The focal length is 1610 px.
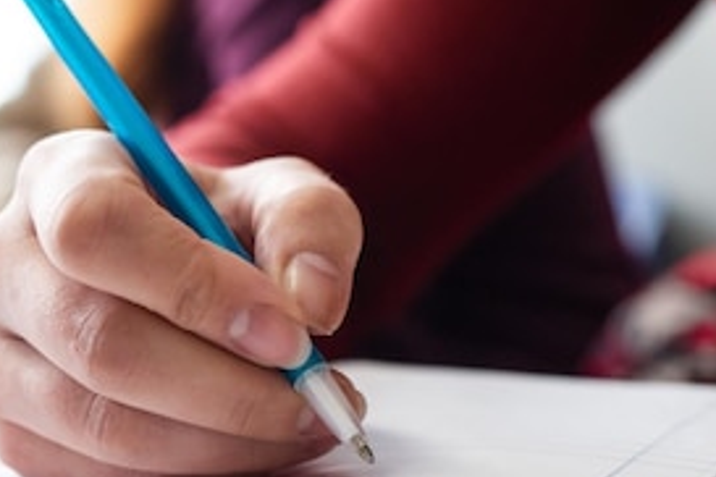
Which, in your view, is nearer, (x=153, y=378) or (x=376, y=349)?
(x=153, y=378)

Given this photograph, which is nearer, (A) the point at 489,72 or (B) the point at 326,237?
(B) the point at 326,237

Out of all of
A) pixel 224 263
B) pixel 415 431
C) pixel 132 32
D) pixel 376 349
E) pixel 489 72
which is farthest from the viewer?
pixel 132 32

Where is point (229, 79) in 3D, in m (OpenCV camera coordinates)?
(-0.10, -0.12, 1.19)

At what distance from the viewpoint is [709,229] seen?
2.07 m

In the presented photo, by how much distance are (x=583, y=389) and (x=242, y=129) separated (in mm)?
200

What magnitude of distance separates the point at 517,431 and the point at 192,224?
0.12 m

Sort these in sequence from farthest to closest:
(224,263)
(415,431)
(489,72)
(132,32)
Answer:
(132,32), (489,72), (415,431), (224,263)

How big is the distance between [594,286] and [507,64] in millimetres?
495

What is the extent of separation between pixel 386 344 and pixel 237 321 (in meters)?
0.62

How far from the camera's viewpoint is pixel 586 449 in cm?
45

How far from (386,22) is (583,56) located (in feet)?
0.33

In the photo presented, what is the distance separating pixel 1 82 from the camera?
130 centimetres

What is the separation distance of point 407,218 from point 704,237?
140 centimetres

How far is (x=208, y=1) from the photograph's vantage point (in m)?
1.22

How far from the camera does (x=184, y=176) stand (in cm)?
43

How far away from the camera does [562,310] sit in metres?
1.19

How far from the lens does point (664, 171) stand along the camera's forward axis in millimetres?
2107

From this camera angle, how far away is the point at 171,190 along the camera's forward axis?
0.43 m

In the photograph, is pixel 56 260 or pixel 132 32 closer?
pixel 56 260

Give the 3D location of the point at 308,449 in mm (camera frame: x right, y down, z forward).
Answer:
(-13, 56, 429)

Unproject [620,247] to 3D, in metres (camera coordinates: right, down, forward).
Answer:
(0.20, 0.01, 1.26)

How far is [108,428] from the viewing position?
0.41 m
